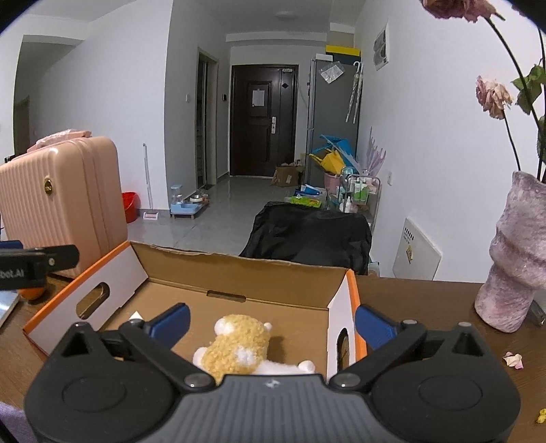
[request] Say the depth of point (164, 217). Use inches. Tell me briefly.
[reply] Point (164, 217) sits 106.4 inches from the camera.
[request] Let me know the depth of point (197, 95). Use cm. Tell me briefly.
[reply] Point (197, 95) has a depth from the camera of 291.7 centimeters.
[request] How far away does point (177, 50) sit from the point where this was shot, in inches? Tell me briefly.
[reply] Point (177, 50) has a depth from the camera of 78.8 inches.
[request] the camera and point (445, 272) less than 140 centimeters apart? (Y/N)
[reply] Y
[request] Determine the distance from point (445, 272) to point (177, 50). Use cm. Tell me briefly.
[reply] As the crow flies, point (445, 272) to point (177, 50) is 304.2 centimeters.
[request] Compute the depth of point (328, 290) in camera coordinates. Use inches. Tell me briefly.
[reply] Looking through the camera, point (328, 290) is about 12.6 inches away.
